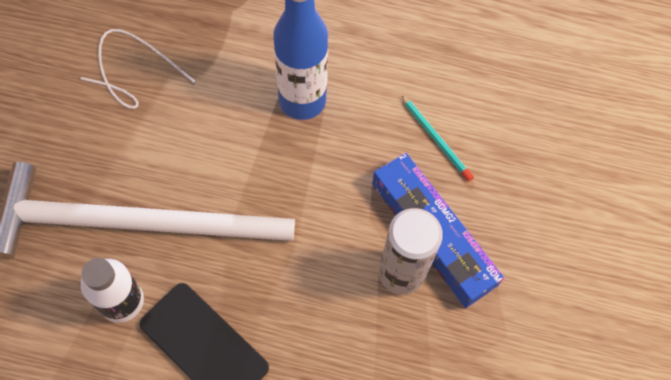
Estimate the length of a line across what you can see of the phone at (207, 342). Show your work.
Actual size ≈ 6.8 cm
Edge pixels: (181, 369), (227, 322)
Size in the image = sqrt((227 - 181)^2 + (369 - 322)^2) = 66 px
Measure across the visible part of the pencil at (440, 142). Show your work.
Actual size ≈ 13.8 cm
Edge pixels: (402, 96), (471, 179)
Size in the image = sqrt((471 - 402)^2 + (179 - 96)^2) = 108 px
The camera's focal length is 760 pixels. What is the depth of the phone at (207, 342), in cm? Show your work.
Distance = focal length * actual size / size in the image = 760 * 6.8 / 66 = 78.3 cm
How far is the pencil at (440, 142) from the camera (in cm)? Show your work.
Distance = focal length * actual size / size in the image = 760 * 13.8 / 108 = 97.1 cm
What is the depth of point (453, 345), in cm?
83.6
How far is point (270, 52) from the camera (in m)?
0.983
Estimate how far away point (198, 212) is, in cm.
87.0
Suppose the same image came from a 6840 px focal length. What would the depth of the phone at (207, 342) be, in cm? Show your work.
Distance = focal length * actual size / size in the image = 6840 * 6.8 / 66 = 704.7 cm
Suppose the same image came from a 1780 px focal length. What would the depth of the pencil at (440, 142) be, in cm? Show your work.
Distance = focal length * actual size / size in the image = 1780 * 13.8 / 108 = 227.4 cm
